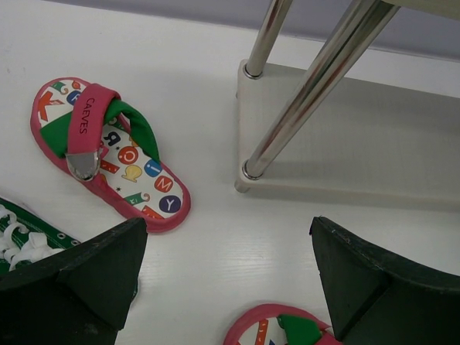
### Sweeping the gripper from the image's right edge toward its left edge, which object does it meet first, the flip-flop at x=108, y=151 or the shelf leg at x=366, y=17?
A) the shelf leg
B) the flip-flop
A

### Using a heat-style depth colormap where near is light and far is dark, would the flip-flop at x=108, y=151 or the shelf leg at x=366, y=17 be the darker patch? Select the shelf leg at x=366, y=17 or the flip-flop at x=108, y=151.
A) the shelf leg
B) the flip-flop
B

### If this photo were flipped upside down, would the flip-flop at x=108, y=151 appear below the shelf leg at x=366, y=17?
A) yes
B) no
B

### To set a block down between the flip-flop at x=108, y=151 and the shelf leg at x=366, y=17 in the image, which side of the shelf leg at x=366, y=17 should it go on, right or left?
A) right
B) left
B

